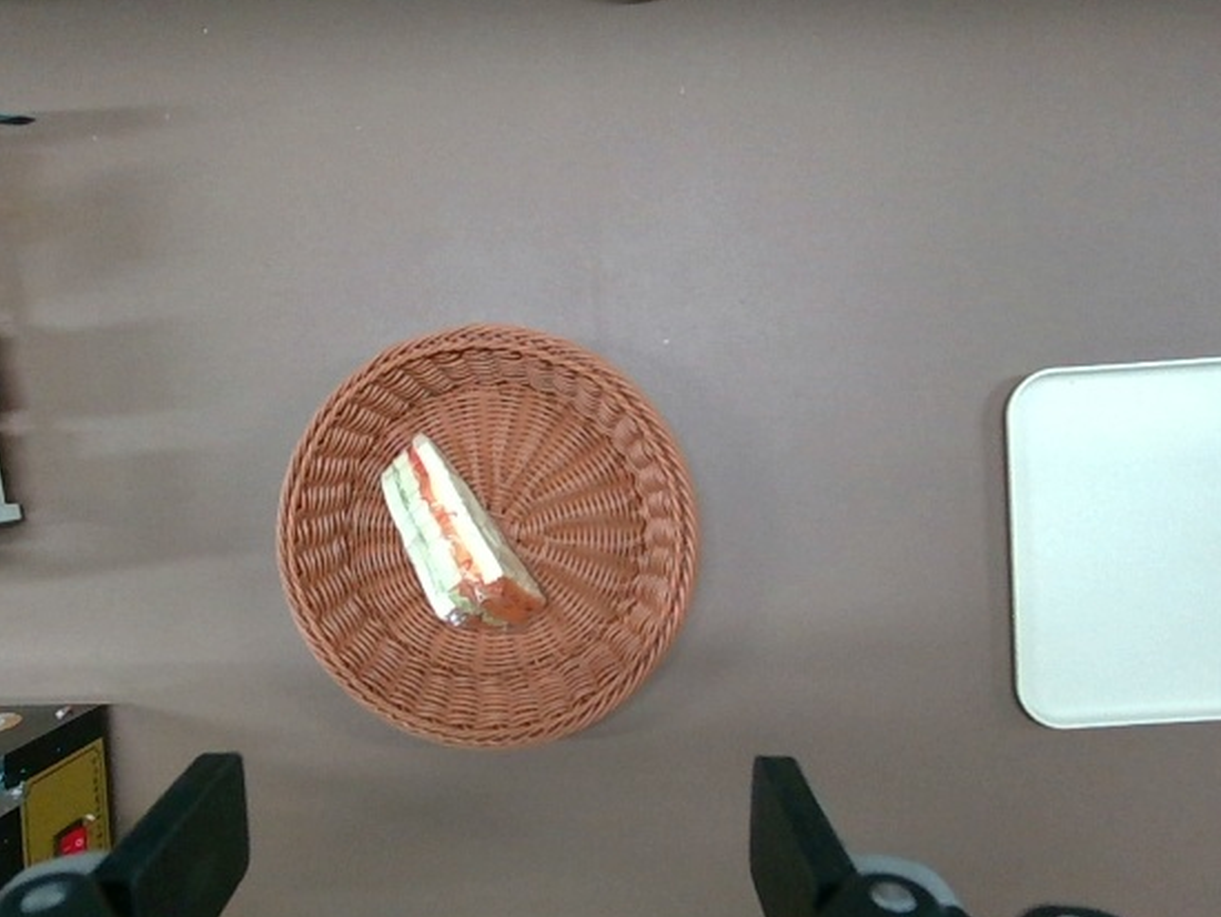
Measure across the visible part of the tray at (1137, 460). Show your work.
Actual size ≈ 26.4 cm
Edge pixels: (1139, 366), (1150, 723)
Size in the image = √((1150 - 1139)² + (723 - 366)²) = 357 px
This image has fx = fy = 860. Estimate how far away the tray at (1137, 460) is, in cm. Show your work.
Distance = focal length × actual size / size in the image = 860 × 26.4 / 357 = 63.6 cm
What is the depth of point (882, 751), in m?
0.646
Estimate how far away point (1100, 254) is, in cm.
62.3
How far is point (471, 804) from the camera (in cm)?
65.9
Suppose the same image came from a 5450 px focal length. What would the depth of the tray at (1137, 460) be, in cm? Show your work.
Distance = focal length × actual size / size in the image = 5450 × 26.4 / 357 = 403.0 cm
